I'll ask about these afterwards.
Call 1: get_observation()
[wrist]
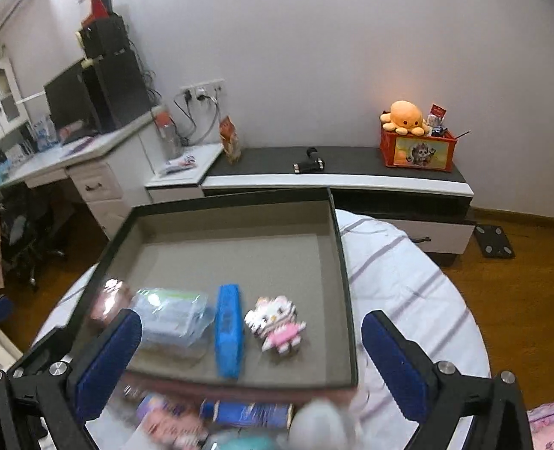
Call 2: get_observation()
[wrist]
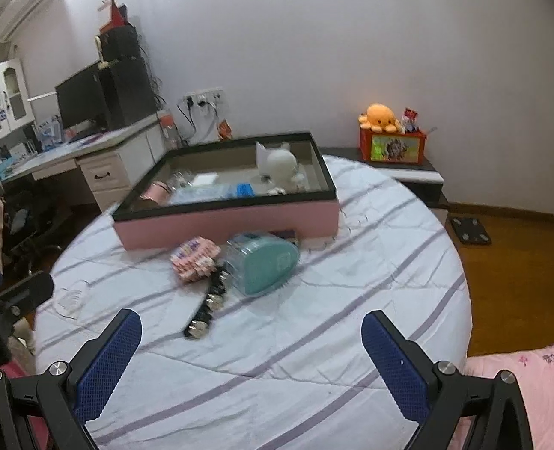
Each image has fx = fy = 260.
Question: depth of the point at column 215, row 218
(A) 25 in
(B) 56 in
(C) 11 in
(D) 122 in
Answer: C

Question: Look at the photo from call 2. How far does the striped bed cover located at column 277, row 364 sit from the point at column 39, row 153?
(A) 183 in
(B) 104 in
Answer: B

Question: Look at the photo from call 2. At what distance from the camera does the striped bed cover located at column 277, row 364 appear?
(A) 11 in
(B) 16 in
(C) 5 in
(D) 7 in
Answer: D

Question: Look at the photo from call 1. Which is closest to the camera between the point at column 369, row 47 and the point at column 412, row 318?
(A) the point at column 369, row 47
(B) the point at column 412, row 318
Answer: B

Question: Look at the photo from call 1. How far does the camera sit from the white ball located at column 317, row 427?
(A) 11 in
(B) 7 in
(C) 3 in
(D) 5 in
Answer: D

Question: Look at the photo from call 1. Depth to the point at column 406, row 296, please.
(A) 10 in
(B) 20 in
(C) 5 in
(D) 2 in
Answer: A

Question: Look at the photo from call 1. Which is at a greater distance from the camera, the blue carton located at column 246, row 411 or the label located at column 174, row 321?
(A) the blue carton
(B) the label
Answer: B

